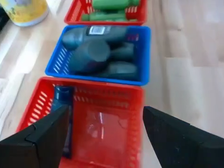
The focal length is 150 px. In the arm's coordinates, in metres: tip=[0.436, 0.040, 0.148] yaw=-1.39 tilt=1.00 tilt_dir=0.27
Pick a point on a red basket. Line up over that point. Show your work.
Red basket: at (96, 121)
Spot straight below the gripper: (114, 153)
Offset right in the picture ~ -0.023 m
Offset up in the picture ~ 0.046 m
Picture right, in the arm's axes = (cos(yaw), sin(yaw)) = (cos(-1.39), sin(-1.39)) = (0.180, -0.984)
Picture up, in the arm's axes = (-sin(yaw), cos(yaw)) = (0.984, 0.180)
Move = offset right * picture right + offset up * picture up = -0.023 * (0.180, -0.984) + 0.046 * (0.984, 0.180) = (0.041, 0.031) m
Target = tip + move = (0.436, 0.040) + (0.041, 0.031) = (0.477, 0.071) m
Distance to move = sqrt(0.041**2 + 0.031**2) = 0.051 m
Lined up before the move (within 0.02 m)? 0.051 >= 0.02, so no
